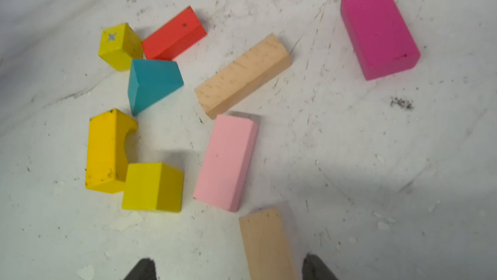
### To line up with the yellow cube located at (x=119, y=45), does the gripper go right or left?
Left.

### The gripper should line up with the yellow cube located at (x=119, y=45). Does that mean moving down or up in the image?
Up.

